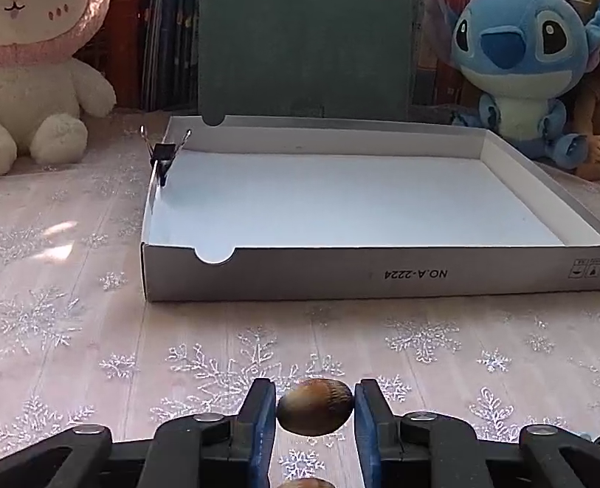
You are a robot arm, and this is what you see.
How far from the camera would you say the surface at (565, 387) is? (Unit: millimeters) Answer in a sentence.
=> In this image, the depth of the surface at (565, 387) is roughly 253 millimeters.
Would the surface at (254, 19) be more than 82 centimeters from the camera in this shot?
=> No.
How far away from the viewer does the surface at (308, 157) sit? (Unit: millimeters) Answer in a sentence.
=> From the lens, the surface at (308, 157) is about 482 millimeters away.
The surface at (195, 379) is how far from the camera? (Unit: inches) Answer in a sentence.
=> The range from the camera to the surface at (195, 379) is 9.6 inches.
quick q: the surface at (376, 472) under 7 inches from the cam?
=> Yes.
